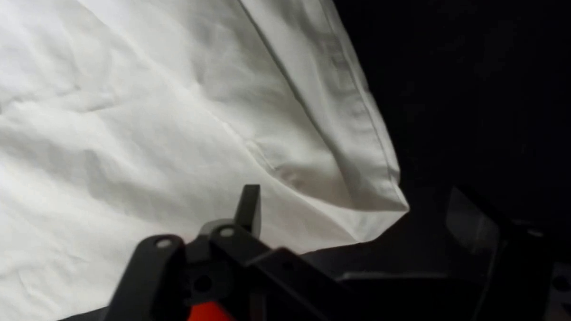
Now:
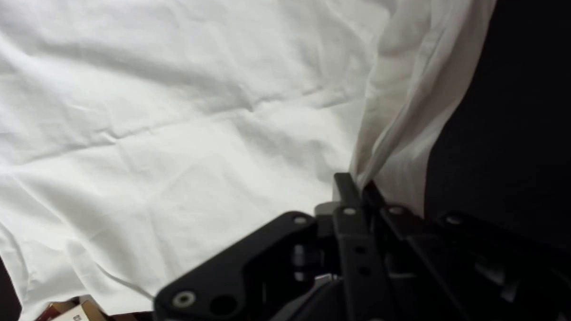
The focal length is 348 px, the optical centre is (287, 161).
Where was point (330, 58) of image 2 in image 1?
[86, 50]
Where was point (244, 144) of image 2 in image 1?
[2, 154]
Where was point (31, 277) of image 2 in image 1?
out of view
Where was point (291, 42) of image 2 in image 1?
[34, 27]
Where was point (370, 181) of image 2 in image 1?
on the gripper
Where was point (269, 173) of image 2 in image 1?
[40, 189]
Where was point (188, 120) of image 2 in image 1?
out of view
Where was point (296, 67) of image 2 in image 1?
[47, 59]
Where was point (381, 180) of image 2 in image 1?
moved
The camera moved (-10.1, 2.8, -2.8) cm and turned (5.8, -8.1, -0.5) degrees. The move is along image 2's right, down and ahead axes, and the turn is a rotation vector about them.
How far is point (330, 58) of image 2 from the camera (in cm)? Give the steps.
Match in image 1: (86, 50)
Lens distortion: small
With the camera's turn undone = (86, 50) rotated by (-5.8, 8.1, 0.5) degrees = (152, 92)
Disparity in x = 152 − 330 = -178 px
Pixels from centre = 152 − 287 = -135 px
Depth = (focal length × move right − pixels from centre × move ahead) ÷ disparity = (348 × (-10.1) − (-135) × (-2.8)) ÷ (-178) = (-3514.8 − 378) ÷ (-178) = -3892.8 ÷ (-178) = 21.9 cm
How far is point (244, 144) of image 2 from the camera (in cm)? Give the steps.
Match in image 1: (2, 154)
Lens distortion: small
With the camera's turn undone = (2, 154) rotated by (-5.8, 8.1, 0.5) degrees = (75, 186)
Disparity in x = 75 − 244 = -169 px
Pixels from centre = 75 − 287 = -212 px
Depth = (focal length × move right − pixels from centre × move ahead) ÷ disparity = (348 × (-10.1) − (-212) × (-2.8)) ÷ (-169) = (-3514.8 − 593.6) ÷ (-169) = -4108.4 ÷ (-169) = 24.3 cm
